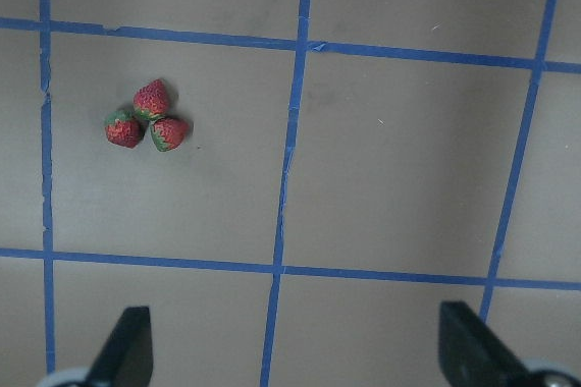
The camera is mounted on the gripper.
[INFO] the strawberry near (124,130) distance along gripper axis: 11.4 inches
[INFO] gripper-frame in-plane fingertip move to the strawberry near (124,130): left by 5.5 inches, then up by 1.6 inches
